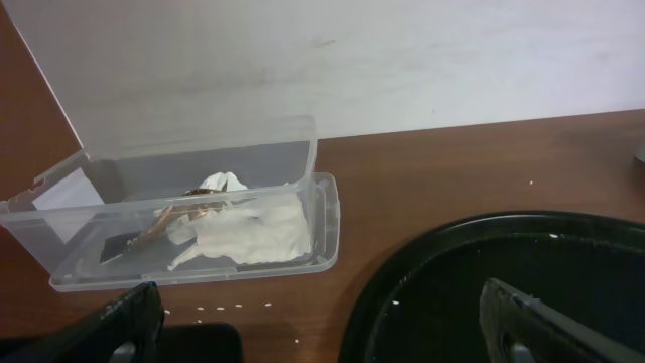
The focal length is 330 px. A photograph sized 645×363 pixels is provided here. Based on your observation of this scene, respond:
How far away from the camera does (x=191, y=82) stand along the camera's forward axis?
58.7 cm

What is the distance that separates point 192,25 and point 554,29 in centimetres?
58.7

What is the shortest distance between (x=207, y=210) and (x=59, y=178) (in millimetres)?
213

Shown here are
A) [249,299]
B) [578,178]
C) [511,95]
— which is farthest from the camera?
[511,95]

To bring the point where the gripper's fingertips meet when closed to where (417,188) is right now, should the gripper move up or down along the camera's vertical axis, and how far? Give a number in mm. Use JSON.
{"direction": "up", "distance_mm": 27}

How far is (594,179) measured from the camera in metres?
0.411

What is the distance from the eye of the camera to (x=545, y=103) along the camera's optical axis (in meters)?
0.576

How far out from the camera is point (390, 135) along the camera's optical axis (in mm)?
605

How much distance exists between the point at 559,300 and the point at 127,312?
31.7 cm

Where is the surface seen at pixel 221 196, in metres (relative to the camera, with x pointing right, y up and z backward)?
(-0.094, -0.012, -0.303)

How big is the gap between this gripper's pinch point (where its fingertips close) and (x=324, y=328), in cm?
20.4

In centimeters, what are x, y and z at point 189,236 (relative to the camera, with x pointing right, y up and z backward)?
(-14.7, -5.9, -35.9)

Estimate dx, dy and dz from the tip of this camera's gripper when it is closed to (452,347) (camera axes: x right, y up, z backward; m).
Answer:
(0.099, -0.091, -0.152)

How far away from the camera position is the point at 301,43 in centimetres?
54.5

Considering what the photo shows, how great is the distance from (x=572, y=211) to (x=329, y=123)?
39.4 cm

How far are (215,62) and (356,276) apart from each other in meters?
0.447

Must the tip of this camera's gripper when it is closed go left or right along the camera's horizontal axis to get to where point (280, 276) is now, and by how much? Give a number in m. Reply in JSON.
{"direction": "left", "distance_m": 0.043}

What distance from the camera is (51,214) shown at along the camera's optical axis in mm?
324

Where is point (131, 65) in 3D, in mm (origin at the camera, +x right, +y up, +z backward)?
(-341, 210, -576)

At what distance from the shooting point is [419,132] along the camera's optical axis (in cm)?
60.2

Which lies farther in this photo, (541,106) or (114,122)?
(114,122)

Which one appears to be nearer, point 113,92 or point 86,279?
point 86,279

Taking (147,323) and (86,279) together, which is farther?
(86,279)

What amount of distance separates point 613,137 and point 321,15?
49.1 cm

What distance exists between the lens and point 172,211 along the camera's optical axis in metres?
0.329

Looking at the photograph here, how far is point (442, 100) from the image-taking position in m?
0.581

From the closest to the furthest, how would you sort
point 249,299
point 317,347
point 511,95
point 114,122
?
point 317,347
point 249,299
point 511,95
point 114,122
